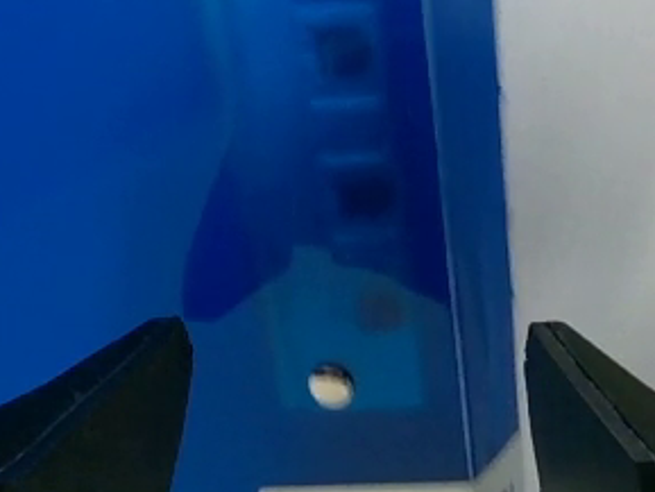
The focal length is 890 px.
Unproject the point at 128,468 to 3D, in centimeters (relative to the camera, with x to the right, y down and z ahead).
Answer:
(-2.7, 3.0, 12.0)

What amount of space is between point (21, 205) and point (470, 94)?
0.274ft

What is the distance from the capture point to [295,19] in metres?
0.14

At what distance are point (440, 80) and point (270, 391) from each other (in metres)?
0.07

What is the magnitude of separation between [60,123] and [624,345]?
4.34 inches

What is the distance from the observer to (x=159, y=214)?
160 mm

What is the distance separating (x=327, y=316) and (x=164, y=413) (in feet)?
0.12

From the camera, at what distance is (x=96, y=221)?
16.3cm

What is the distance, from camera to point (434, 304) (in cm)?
15.6

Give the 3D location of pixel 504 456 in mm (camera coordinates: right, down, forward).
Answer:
(36, 42, 176)

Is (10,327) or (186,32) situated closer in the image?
(186,32)

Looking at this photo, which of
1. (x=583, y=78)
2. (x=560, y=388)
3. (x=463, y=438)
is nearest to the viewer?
(x=560, y=388)

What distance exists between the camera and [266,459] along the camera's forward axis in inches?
7.03

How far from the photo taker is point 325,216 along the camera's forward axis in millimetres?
152

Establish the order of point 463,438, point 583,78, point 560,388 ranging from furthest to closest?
1. point 463,438
2. point 583,78
3. point 560,388

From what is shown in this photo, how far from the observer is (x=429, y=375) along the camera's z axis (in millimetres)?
162

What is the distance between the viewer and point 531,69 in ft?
0.47

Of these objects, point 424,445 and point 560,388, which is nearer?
point 560,388

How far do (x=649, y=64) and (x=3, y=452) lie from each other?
111 mm

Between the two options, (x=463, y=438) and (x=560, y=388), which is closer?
(x=560, y=388)

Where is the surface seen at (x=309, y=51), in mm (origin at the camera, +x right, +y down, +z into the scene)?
(-3, -31, 141)

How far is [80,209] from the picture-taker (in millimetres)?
163

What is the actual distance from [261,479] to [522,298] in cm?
6.5
